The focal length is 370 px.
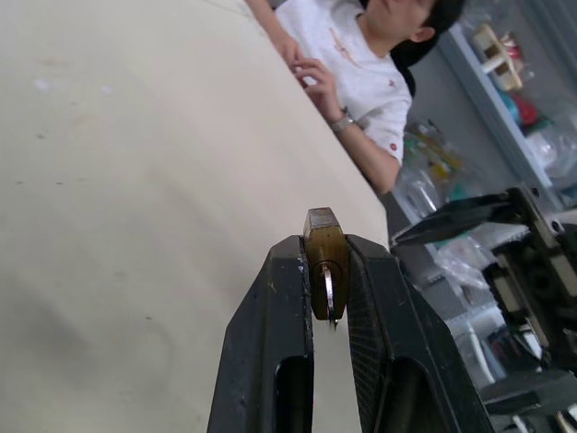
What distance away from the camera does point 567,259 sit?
159mm

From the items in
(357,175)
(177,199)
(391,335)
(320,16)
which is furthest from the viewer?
(320,16)

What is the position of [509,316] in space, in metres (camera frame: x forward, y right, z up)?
(0.182, 0.112, -0.051)

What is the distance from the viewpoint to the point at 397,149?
3.144ft

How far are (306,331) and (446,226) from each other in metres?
0.131

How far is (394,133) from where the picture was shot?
0.958 meters

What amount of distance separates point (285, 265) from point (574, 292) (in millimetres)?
148

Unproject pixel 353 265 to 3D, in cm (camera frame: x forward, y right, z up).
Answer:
(8.5, 1.5, -1.2)

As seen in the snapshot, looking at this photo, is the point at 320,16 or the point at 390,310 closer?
the point at 390,310

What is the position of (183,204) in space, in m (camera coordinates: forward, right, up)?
(0.183, -0.053, 0.006)

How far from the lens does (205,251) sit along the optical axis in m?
0.176

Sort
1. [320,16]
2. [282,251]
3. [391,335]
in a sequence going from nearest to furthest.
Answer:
[391,335], [282,251], [320,16]

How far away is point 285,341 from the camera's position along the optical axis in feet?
0.202

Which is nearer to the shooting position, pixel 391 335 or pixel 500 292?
pixel 391 335

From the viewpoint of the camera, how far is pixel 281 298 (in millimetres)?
69

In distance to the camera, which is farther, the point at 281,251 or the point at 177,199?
the point at 177,199

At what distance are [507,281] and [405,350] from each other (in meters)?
0.157

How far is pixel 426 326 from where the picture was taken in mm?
65

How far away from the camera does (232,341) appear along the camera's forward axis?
0.211 feet

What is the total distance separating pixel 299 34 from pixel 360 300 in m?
0.937

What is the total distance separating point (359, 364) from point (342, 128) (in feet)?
2.579

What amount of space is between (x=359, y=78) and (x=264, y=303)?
98.3cm

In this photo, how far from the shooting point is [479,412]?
2.11 inches
